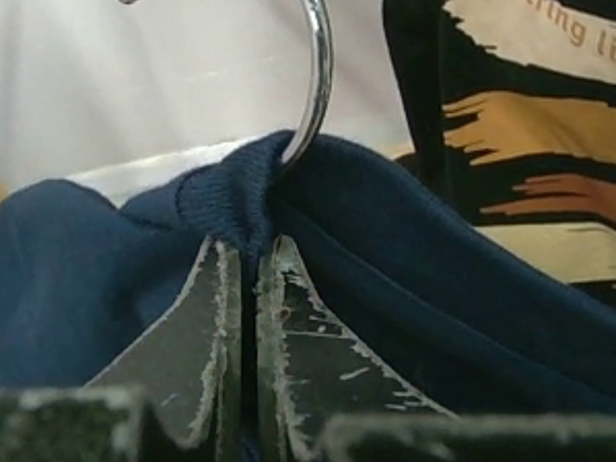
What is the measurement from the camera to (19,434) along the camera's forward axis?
0.109 ft

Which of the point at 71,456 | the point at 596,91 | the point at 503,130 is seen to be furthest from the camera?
the point at 503,130

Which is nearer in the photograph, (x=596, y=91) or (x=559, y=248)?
(x=596, y=91)

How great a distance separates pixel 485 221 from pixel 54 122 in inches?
16.89

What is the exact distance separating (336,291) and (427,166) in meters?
0.428

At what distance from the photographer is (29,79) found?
69.6cm

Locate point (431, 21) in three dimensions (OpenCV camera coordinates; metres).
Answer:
(0.075, -0.127, 0.485)

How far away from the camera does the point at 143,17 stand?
660 mm

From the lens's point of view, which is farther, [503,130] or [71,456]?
[503,130]

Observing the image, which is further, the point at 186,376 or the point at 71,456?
the point at 186,376

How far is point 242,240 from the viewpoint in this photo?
0.451 ft

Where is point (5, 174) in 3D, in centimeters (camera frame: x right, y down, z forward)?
(-30.2, -5.6, 78.1)

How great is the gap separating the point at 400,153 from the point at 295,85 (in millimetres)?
131

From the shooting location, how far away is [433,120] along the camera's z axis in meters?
0.525

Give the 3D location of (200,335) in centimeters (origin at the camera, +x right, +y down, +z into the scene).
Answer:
(-1.3, 1.2, 9.7)

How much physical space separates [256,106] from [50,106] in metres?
0.191

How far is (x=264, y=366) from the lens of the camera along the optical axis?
0.296ft

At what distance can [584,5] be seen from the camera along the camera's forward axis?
352 millimetres

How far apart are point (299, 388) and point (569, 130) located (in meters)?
0.376

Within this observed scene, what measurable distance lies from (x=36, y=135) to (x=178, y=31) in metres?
0.184

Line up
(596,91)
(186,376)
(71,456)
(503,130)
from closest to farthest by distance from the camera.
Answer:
(71,456), (186,376), (596,91), (503,130)

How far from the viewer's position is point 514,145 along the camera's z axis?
468 mm

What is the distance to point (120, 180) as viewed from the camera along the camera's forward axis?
782mm
